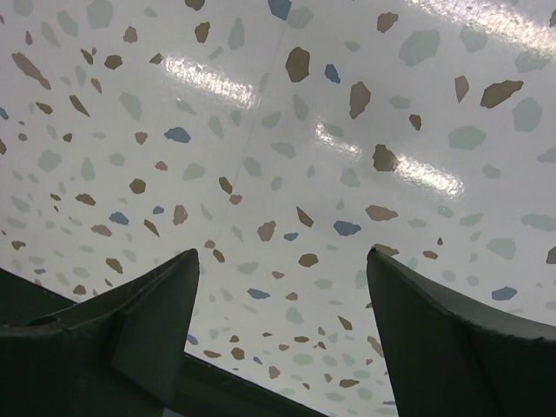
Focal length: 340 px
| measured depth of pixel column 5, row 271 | 365 mm. |
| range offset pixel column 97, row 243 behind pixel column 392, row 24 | 133 mm. |
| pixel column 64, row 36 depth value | 221 mm. |
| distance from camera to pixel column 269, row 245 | 266 mm. |
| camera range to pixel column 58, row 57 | 229 mm. |
